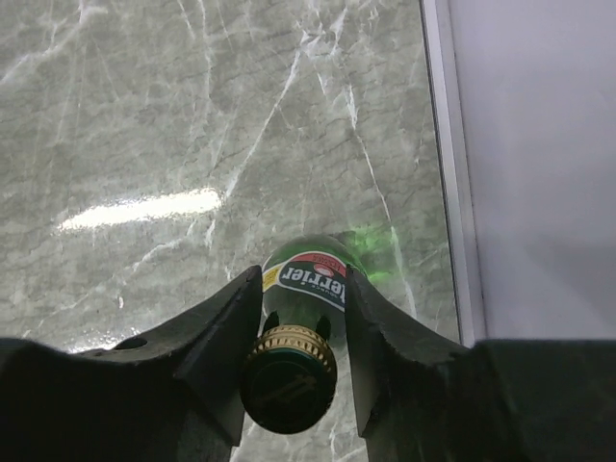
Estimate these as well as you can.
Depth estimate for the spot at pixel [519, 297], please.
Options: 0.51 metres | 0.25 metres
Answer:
0.25 metres
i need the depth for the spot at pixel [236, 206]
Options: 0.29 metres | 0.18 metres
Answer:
0.29 metres
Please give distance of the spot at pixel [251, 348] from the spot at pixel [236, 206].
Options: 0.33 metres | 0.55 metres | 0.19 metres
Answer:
0.19 metres
